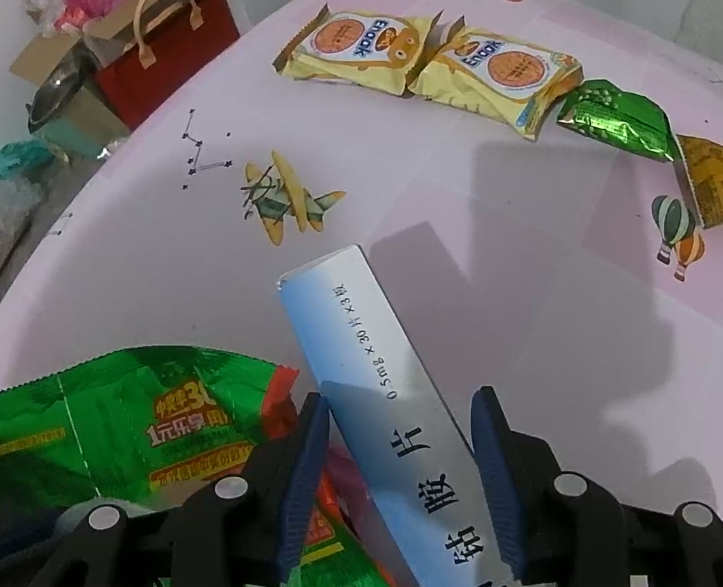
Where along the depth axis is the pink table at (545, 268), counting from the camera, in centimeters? I'd estimate 20.2cm.
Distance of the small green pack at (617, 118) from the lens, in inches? About 8.3in from the camera.
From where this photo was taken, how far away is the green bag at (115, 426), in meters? Approximately 0.145m.
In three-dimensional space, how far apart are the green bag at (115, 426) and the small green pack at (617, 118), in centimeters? Around 29.3cm.
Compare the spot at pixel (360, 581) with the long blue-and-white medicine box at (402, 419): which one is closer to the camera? It's the long blue-and-white medicine box at (402, 419).
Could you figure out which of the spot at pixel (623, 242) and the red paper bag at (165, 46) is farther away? It would be the red paper bag at (165, 46).
